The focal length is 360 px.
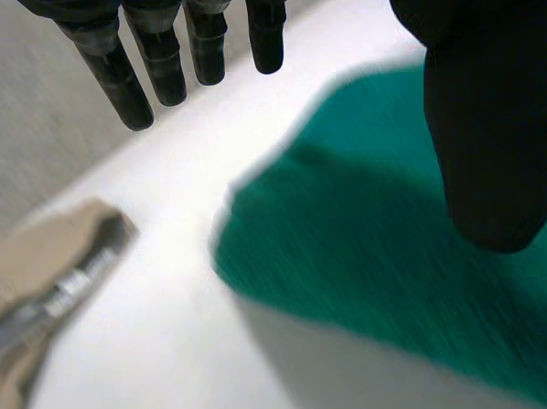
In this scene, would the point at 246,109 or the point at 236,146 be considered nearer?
the point at 236,146

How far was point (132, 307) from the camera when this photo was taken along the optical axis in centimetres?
26.7

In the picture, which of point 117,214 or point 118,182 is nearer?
point 117,214

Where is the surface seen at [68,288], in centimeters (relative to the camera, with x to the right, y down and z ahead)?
(-17.9, 7.4, 31.3)

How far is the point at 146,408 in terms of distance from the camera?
195 millimetres

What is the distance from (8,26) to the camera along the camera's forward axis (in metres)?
0.539

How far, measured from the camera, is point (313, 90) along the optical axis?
1.279 ft

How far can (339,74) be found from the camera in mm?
385

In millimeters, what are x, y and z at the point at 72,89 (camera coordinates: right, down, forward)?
(-336, -194, 602)

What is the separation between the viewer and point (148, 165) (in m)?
0.489

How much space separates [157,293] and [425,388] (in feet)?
0.628

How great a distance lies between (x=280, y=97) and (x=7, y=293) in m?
0.333

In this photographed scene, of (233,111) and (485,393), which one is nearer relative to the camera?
(485,393)

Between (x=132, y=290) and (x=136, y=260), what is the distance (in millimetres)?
37

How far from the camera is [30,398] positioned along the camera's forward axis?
0.244 metres

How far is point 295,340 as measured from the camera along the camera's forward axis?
0.583ft

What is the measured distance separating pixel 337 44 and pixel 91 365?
0.437 meters
